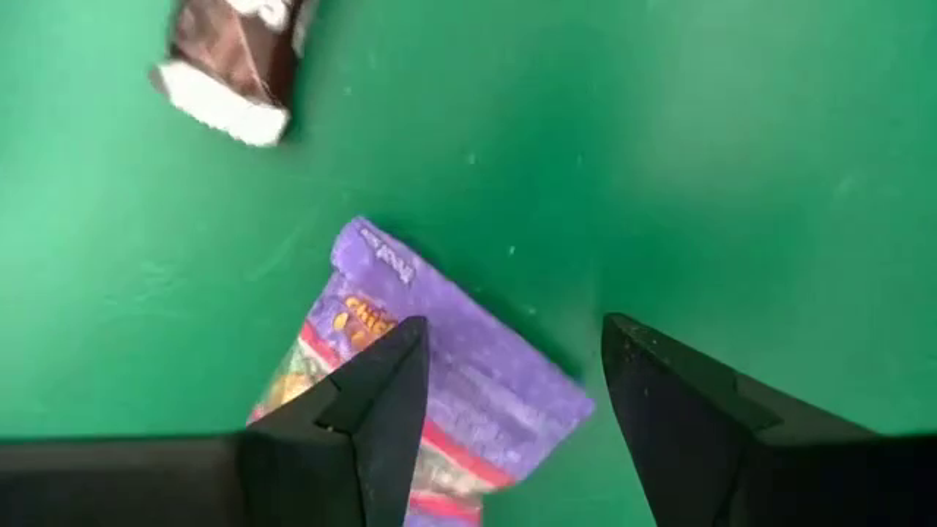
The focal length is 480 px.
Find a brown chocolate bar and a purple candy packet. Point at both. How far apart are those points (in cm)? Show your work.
Brown chocolate bar: pixel (226, 73), depth ~ 10.5 cm
Purple candy packet: pixel (505, 404), depth ~ 11.2 cm
Offset in the image plane ~ 9.8 cm
Depth offset = 11.2 - 10.5 = 0.7 cm
Distance = sqrt(offset in the image plane**2 + depth offset**2) = sqrt(9.8**2 + 0.7**2) = 9.8 cm
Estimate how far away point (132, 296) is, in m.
0.135
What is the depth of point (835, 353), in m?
0.111
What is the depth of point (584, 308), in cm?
11.7
